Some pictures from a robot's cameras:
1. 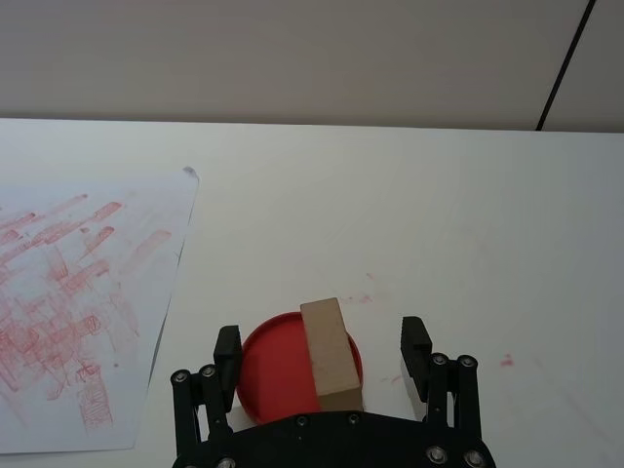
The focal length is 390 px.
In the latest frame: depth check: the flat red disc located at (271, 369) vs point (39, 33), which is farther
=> point (39, 33)
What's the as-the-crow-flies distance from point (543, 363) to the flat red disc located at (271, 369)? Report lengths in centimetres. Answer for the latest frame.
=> 13.9
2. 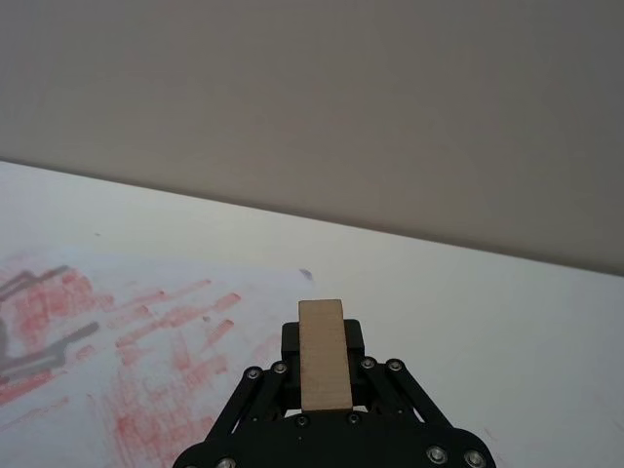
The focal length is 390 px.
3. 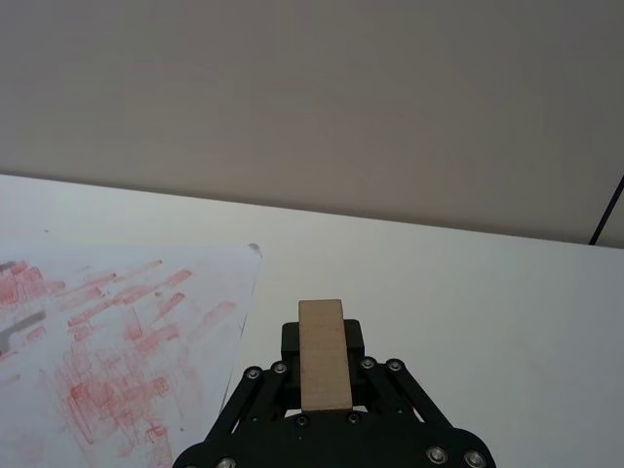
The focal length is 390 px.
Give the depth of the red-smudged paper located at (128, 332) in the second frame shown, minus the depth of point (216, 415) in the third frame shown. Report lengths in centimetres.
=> 6.2
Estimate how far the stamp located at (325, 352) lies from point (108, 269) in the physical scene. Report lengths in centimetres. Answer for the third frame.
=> 25.9
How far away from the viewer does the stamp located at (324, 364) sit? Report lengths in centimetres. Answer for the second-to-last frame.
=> 14.5
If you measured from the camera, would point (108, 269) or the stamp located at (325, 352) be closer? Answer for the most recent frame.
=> stamp located at (325, 352)
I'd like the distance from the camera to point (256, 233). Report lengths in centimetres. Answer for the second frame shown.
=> 37.4
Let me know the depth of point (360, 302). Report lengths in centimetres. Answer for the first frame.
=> 22.6
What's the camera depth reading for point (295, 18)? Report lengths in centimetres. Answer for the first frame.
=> 29.0
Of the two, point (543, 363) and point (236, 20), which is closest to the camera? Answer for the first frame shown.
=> point (543, 363)
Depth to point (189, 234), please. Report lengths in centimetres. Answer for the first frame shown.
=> 27.1
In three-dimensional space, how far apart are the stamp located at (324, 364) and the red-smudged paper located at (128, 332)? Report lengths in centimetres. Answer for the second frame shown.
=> 20.5
